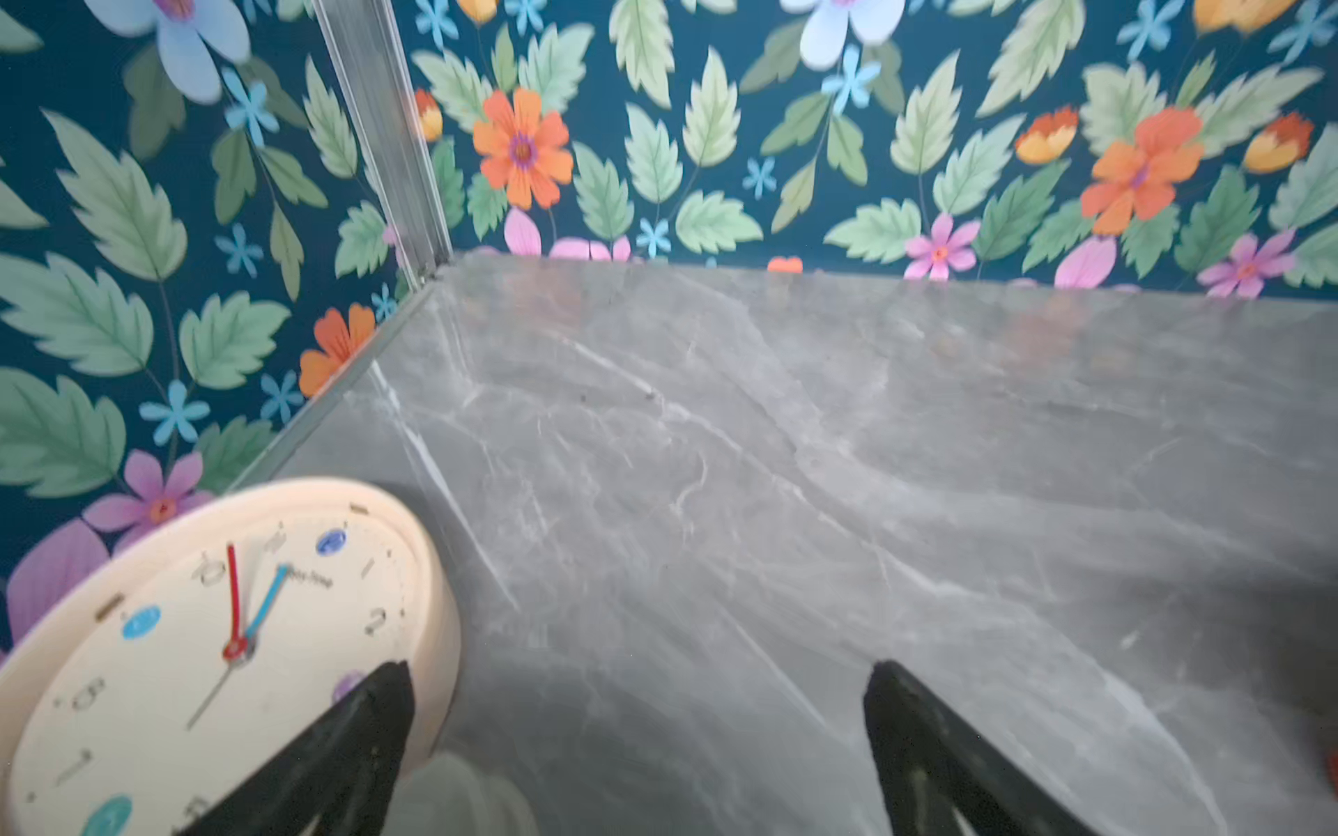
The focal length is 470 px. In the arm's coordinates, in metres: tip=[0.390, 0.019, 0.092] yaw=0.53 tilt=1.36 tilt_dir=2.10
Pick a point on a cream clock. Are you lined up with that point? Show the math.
Cream clock: pixel (220, 634)
Where the gripper would land if lowered straight down: (646, 808)
Offset right in the image ~ -0.150 m
Offset up in the image ~ 0.041 m
Image right, in the arm's axes = (cos(yaw), sin(yaw)) = (cos(0.53), sin(0.53)) = (0.863, 0.506)
Image up, in the arm's axes = (-sin(yaw), cos(yaw)) = (-0.506, 0.863)
Move = offset right * image right + offset up * image up = -0.150 * (0.863, 0.506) + 0.041 * (-0.506, 0.863) = (-0.150, -0.041) m
Target = tip + move = (0.390, 0.019) + (-0.150, -0.041) = (0.240, -0.022) m
Length of the move = sqrt((-0.150)**2 + (-0.041)**2) = 0.156 m
Lined up (within 0.02 m)? 0.156 >= 0.02, so no
